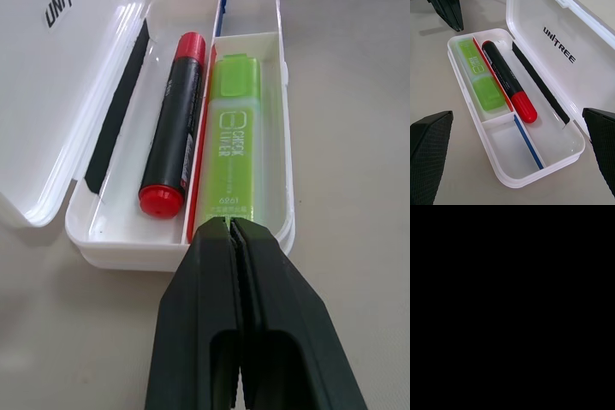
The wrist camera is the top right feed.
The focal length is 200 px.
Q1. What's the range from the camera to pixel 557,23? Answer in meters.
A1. ~0.194 m

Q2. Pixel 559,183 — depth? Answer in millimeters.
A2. ~176 mm

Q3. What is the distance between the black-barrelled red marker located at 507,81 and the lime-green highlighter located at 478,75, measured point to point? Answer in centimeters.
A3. ~3.8 cm

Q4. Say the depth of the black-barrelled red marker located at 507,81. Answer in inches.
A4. ~8.9 in

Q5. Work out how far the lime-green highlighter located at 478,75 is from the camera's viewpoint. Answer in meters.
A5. ~0.234 m

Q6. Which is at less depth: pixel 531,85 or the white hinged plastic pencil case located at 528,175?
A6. the white hinged plastic pencil case located at 528,175

